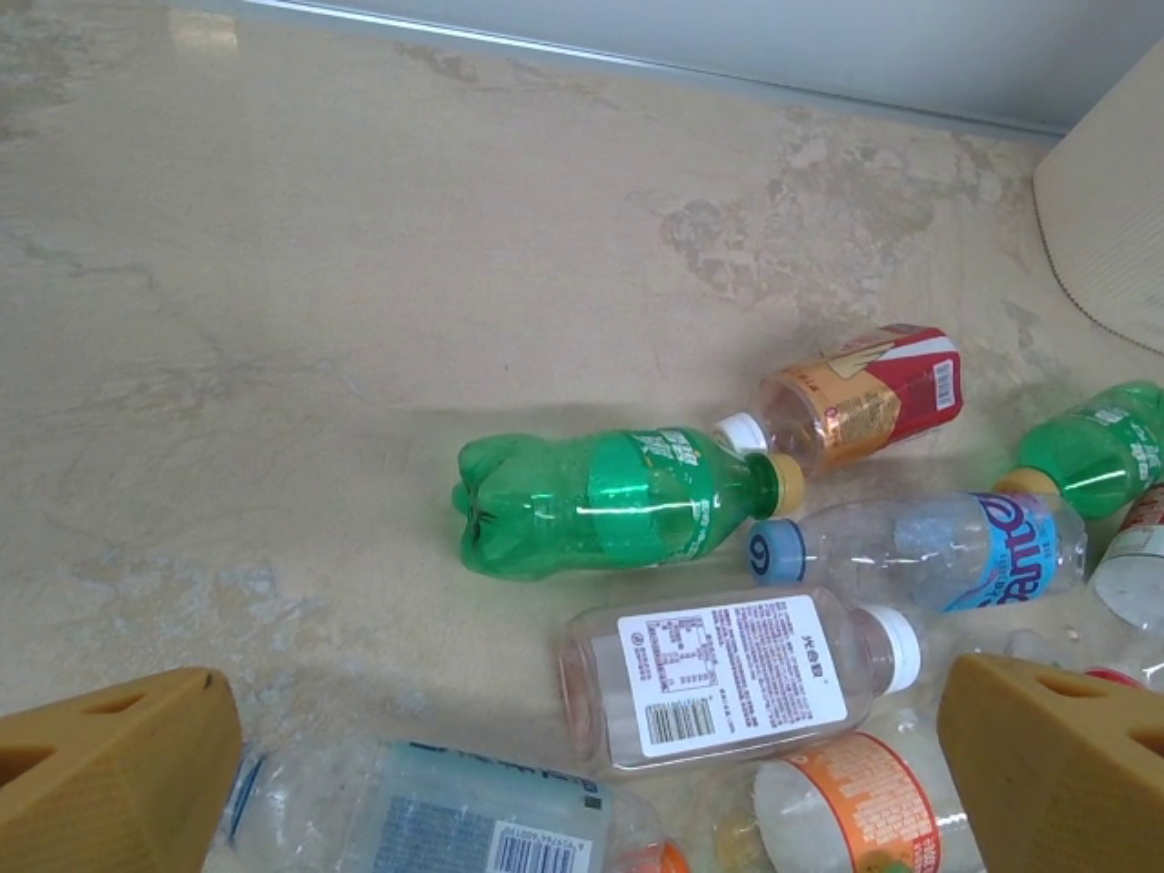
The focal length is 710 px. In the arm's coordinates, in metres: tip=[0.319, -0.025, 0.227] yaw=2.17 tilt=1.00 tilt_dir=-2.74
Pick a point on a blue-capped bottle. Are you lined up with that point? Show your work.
Blue-capped bottle: pixel (952, 553)
Where the gripper would land if lowered vertically: (435, 774)
Offset right in the image ~ 0.225 m
Offset up in the image ~ 0.097 m
Image right, in the arm's axes = (cos(yaw), sin(yaw)) = (cos(2.17), sin(2.17)) = (-0.564, 0.826)
Image up, in the arm's axes = (-sin(yaw), cos(yaw)) = (-0.826, -0.564)
Move = offset right * image right + offset up * image up = 0.225 * (-0.564, 0.826) + 0.097 * (-0.826, -0.564) = (-0.207, 0.131) m
Target = tip + move = (0.319, -0.025) + (-0.207, 0.131) = (0.112, 0.106) m
Distance to move = sqrt((-0.207)**2 + 0.131**2) = 0.245 m
Lined up (within 0.02 m)? 0.245 >= 0.02, so no
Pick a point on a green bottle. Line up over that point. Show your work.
Green bottle: pixel (612, 499)
Where the gripper would land if lowered vertically: (435, 774)
Offset right in the image ~ 0.060 m
Offset up in the image ~ 0.102 m
Image right, in the arm's axes = (cos(yaw), sin(yaw)) = (cos(2.17), sin(2.17)) = (-0.564, 0.826)
Image up, in the arm's axes = (-sin(yaw), cos(yaw)) = (-0.826, -0.564)
Move = offset right * image right + offset up * image up = 0.060 * (-0.564, 0.826) + 0.102 * (-0.826, -0.564) = (-0.118, -0.008) m
Target = tip + move = (0.319, -0.025) + (-0.118, -0.008) = (0.201, -0.033) m
Distance to move = sqrt((-0.118)**2 + (-0.008)**2) = 0.118 m
Already lined up (within 0.02 m)? 0.118 >= 0.02, so no
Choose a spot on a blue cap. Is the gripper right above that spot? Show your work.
Blue cap: pixel (777, 550)
Where the gripper would land if lowered vertically: (435, 774)
Offset right in the image ~ 0.147 m
Offset up in the image ~ 0.098 m
Image right, in the arm's axes = (cos(yaw), sin(yaw)) = (cos(2.17), sin(2.17)) = (-0.564, 0.826)
Image up, in the arm's axes = (-sin(yaw), cos(yaw)) = (-0.826, -0.564)
Move = offset right * image right + offset up * image up = 0.147 * (-0.564, 0.826) + 0.098 * (-0.826, -0.564) = (-0.164, 0.066) m
Target = tip + move = (0.319, -0.025) + (-0.164, 0.066) = (0.155, 0.041) m
Distance to move = sqrt((-0.164)**2 + 0.066**2) = 0.177 m
Lined up (within 0.02 m)? 0.177 >= 0.02, so no
